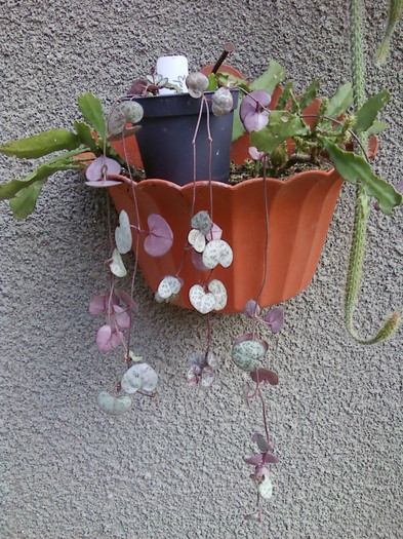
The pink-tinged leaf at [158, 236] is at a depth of 48 centimeters.
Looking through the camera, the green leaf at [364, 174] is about 47 centimeters away.
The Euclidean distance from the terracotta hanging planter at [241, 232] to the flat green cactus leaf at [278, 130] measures 9 centimeters.
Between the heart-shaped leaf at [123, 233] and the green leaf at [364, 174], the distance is 17 centimeters.
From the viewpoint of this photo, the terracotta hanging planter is 52 centimeters away.
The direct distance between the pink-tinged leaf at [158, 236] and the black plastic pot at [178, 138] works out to 8 centimeters.
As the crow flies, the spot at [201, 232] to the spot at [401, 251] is 27 centimeters.
